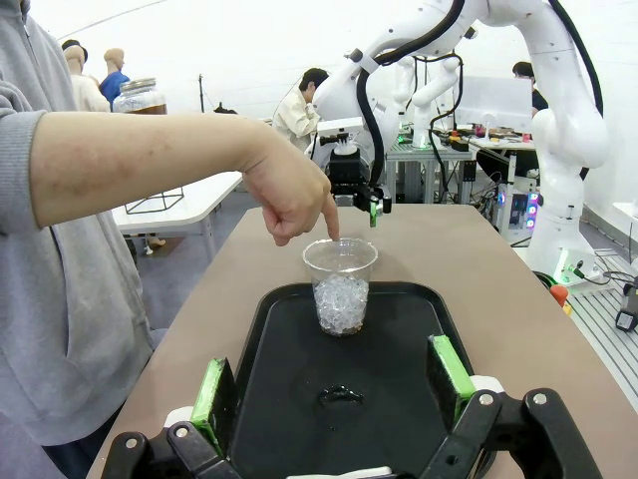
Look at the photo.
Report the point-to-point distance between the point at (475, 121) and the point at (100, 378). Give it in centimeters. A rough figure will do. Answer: 249
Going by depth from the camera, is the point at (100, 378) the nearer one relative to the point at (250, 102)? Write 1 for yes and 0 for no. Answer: 1
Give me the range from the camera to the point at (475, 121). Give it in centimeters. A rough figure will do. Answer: 222
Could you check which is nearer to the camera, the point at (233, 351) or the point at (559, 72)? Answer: point at (233, 351)
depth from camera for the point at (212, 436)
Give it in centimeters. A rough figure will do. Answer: 11
